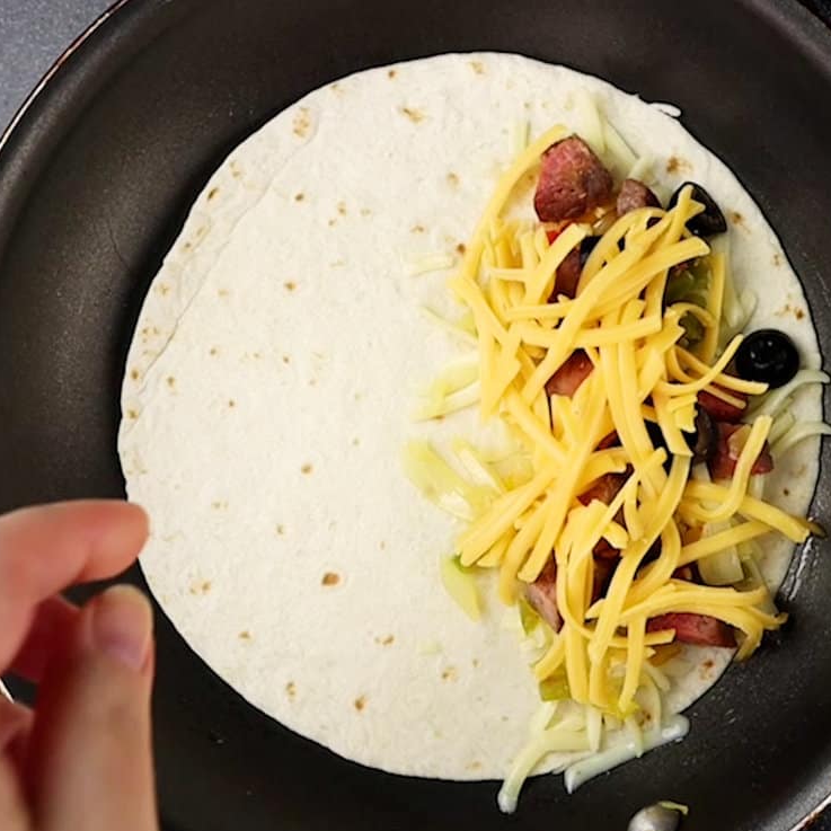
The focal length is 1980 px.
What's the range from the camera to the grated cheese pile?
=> It's 534 mm away.
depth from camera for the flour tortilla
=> It's 565 mm away.
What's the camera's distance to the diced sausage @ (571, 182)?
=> It's roughly 554 mm from the lens.
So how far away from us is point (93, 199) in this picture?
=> Around 568 mm.
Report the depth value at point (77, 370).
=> Somewhere near 573 mm.
